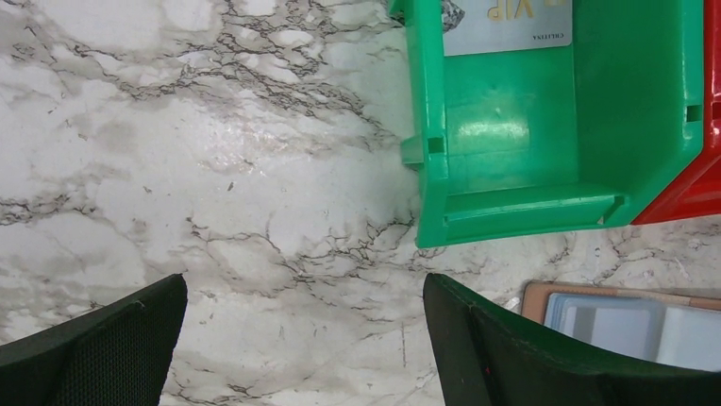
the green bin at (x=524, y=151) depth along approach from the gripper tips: 11.9 cm
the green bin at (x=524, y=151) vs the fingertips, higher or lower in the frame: higher
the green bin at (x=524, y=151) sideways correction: 13.3 cm right
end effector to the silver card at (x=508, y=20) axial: 17.1 cm
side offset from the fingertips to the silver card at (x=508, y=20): 11.9 cm right
